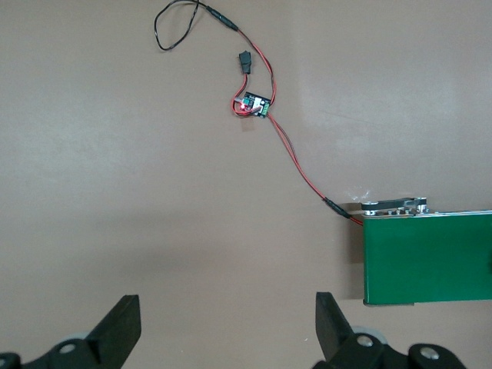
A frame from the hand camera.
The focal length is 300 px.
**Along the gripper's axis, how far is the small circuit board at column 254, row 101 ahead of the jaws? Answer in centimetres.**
39.4

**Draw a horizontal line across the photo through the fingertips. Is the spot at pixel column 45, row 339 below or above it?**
below

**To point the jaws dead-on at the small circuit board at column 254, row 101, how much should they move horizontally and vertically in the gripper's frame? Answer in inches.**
0.8 right; 7.3 up

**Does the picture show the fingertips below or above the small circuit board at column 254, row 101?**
below

